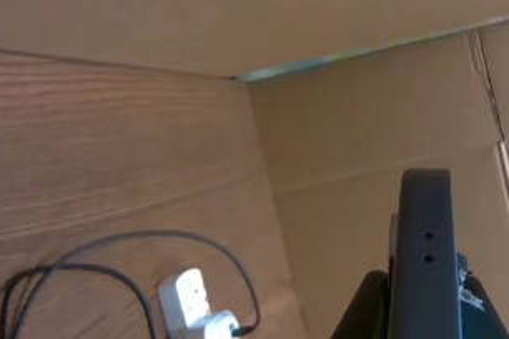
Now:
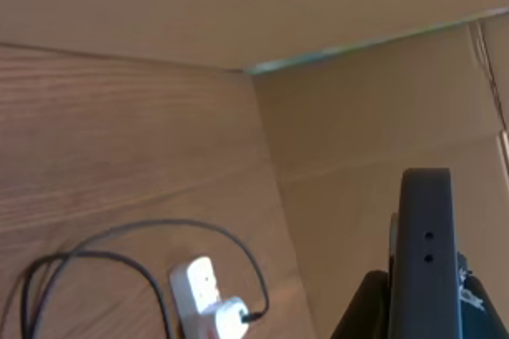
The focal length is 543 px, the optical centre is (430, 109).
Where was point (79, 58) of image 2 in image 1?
[67, 65]
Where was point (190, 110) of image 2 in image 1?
[183, 118]
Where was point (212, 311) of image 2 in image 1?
[201, 325]
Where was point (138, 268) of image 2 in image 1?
[125, 280]
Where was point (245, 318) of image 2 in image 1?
[235, 332]
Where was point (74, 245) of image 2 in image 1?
[57, 257]
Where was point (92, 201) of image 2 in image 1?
[78, 212]
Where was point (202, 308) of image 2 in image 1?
[191, 321]
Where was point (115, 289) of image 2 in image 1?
[101, 303]
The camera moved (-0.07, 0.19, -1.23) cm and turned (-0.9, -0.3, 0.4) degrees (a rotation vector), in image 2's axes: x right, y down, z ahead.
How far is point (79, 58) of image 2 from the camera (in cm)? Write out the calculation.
Match in image 1: (67, 65)
Lens distortion: too large to triangulate
Depth by eye: about 56.5 cm
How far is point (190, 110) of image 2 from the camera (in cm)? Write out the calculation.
Match in image 1: (183, 118)
Lens distortion: small
Without the rotation = (183, 118) rotated by (0.9, 0.3, -0.4) degrees = (187, 111)
Shift in x = 187 - 190 = -3 px, too small to triangulate
Depth by eye: about 76.8 cm
